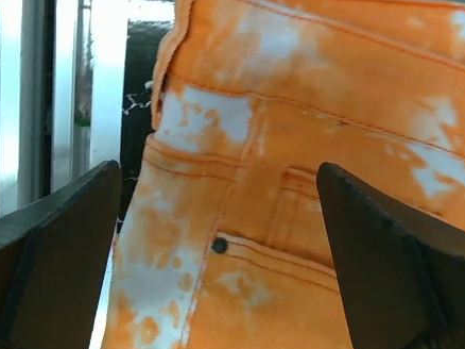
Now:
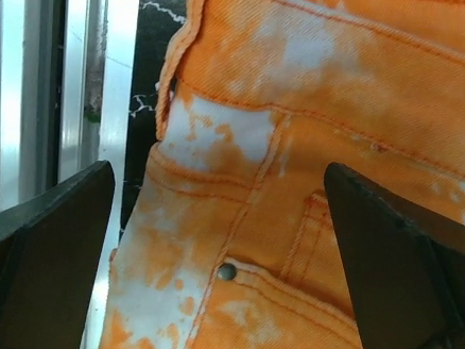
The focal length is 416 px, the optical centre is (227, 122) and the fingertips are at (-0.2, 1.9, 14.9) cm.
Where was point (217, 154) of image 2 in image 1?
[206, 137]
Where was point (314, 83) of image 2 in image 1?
[285, 71]
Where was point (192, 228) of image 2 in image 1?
[187, 207]
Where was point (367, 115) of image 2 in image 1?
[329, 96]
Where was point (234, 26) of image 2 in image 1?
[217, 25]
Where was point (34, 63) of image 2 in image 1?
[29, 72]
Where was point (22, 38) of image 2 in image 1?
[20, 49]
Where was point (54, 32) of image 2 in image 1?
[44, 45]
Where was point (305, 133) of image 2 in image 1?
[278, 115]
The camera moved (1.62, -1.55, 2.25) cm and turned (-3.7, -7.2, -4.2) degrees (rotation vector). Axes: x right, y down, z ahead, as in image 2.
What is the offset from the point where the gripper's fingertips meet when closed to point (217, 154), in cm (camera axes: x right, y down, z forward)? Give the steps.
Same point in image 1: (206, 137)
Lens distortion: small
With the camera's turn undone = (206, 137) rotated by (3.7, 7.2, 4.2) degrees = (258, 110)
Shift in y = 110 - 154 = -44 px
Pixels from centre = 110 - 122 = -12 px
Depth = (focal length * move down - pixels from centre * move ahead) / shift = (416 * (-1.55) - (-12) * 2.25) / (-44) = (-644.8 - (-27)) / (-44) = -617.8 / (-44) = 14.0 cm
Right of the camera = (x - centre x) * depth / focal length = (217 - 227) * 14.0 / 416 = -0.3 cm
Down from the camera = (y - centre y) * depth / focal length = (154 - 122) * 14.0 / 416 = 1.1 cm
Offset = (right, down, depth) - fingertips = (-0.3, 1.1, 14.0) - (-0.2, 1.9, 14.9) = (-0.1, -0.8, -0.9) cm
Between the fingers? maybe
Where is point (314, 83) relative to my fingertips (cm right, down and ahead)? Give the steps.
Same point in image 1: (285, 71)
Lens distortion: small
With the camera's turn undone = (285, 71) rotated by (3.7, 7.2, 4.2) degrees = (345, 48)
Shift in y = 48 - 83 = -35 px
Pixels from centre = 48 - 122 = -74 px
Depth = (focal length * move down - pixels from centre * move ahead) / shift = (416 * (-1.55) - (-74) * 2.25) / (-35) = (-644.8 - (-166.5)) / (-35) = -478.3 / (-35) = 13.7 cm
Right of the camera = (x - centre x) * depth / focal length = (314 - 227) * 13.7 / 416 = 2.9 cm
Down from the camera = (y - centre y) * depth / focal length = (83 - 122) * 13.7 / 416 = -1.3 cm
Offset = (right, down, depth) - fingertips = (2.9, -1.3, 13.7) - (-0.2, 1.9, 14.9) = (3.1, -3.2, -1.2) cm
Between the fingers? no
